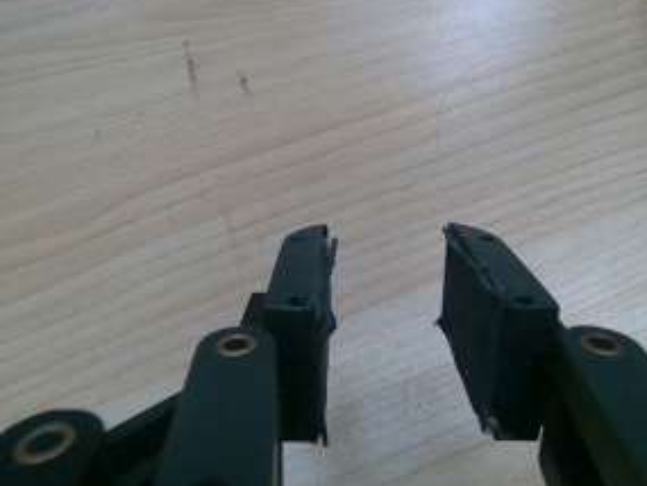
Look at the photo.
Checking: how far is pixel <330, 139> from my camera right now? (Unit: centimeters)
19.2
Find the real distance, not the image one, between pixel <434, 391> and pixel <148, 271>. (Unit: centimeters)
10.1
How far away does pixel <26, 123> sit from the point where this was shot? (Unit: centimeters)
21.2
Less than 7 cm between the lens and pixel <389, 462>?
No
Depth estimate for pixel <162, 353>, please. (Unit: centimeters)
15.2
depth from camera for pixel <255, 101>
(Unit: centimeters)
20.6
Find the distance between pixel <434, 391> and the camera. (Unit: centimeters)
13.9
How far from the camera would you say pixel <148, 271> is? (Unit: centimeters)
16.8
